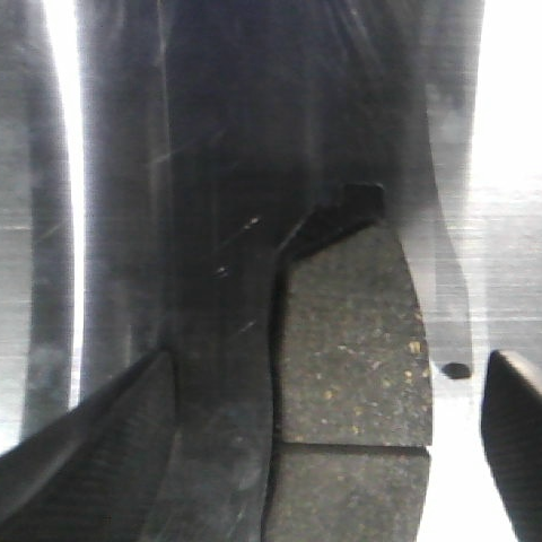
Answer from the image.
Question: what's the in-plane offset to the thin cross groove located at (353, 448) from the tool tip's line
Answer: right by 0.006 m; down by 0.018 m

